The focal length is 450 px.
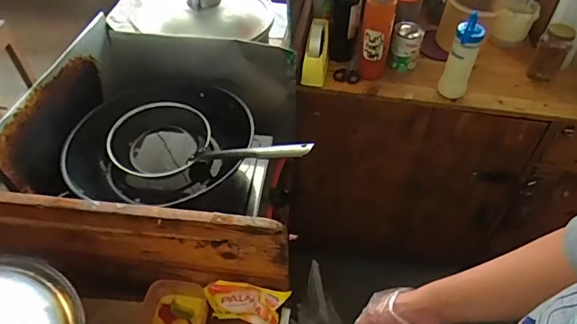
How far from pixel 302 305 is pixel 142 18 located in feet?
2.531

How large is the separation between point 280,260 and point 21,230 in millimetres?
394

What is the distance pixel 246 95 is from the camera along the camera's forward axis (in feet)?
3.365

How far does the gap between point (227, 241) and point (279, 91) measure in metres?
0.456

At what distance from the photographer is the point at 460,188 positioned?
1251 mm

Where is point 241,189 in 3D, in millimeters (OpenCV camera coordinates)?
(-102, 61, 994)

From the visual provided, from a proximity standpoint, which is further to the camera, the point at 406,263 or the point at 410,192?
the point at 406,263

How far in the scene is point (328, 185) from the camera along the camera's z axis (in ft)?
4.422

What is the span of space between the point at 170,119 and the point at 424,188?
0.747 metres

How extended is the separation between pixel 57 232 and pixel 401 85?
31.97 inches

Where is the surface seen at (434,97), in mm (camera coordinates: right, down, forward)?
(357, -159, 1076)

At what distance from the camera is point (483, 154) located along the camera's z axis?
1148mm

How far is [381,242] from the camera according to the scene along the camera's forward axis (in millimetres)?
1440

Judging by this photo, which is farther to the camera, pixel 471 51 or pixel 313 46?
pixel 313 46

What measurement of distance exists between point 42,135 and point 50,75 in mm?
106

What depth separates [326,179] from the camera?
1.334 meters

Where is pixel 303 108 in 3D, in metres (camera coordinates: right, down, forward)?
(0.040, -0.138, 1.156)

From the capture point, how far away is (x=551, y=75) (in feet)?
3.518

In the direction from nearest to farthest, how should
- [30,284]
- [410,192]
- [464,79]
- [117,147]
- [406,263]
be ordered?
[30,284], [117,147], [464,79], [410,192], [406,263]

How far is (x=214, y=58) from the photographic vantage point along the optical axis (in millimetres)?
945

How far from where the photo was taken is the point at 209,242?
662 millimetres

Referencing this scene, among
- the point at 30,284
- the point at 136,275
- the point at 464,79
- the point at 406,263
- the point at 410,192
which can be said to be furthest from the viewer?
the point at 406,263

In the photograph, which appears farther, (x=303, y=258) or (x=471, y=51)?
(x=303, y=258)
